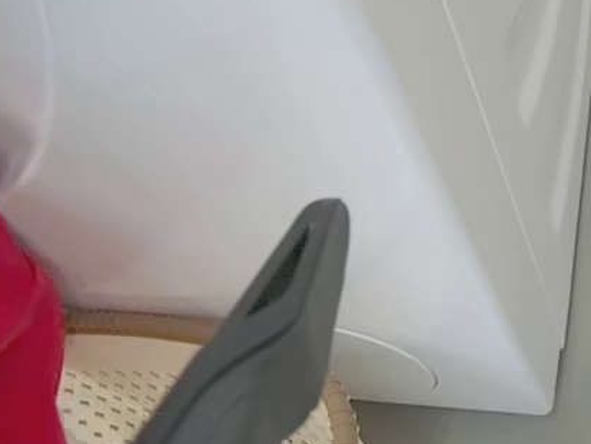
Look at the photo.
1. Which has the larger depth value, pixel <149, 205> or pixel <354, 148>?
Pixel <149, 205>.
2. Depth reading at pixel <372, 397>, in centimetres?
44.7 cm.
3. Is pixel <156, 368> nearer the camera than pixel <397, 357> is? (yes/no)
No.
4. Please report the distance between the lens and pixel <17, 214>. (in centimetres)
36.4 cm.
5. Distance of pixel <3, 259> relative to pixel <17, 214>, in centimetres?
2.2 cm.
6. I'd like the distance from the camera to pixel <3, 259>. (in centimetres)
36.3 cm.
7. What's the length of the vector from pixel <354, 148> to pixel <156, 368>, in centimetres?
26.5 cm.
